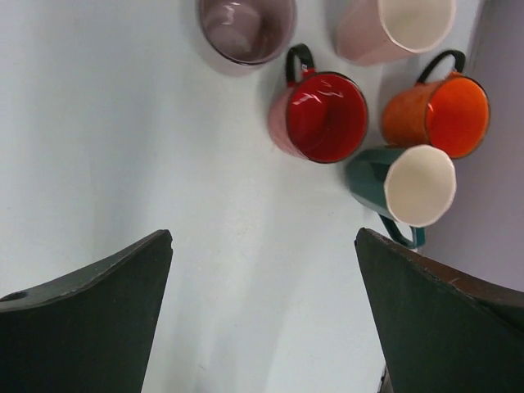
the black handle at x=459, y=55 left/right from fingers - Right by 215 mm
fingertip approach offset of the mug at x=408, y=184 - 150 mm
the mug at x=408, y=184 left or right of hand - Right
